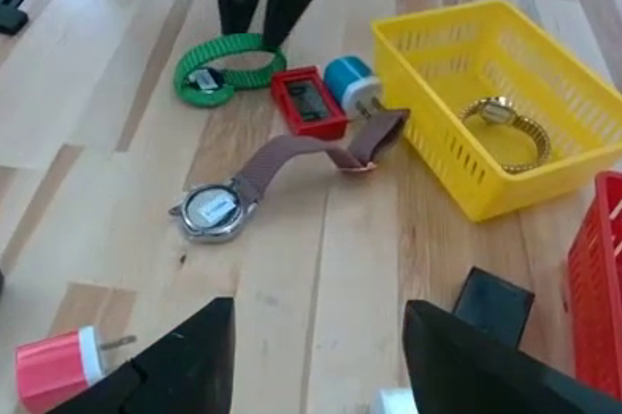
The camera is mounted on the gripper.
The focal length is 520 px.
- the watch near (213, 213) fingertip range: 19.6 centimeters
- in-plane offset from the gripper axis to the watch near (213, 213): left 4.5 centimeters, down 3.9 centimeters
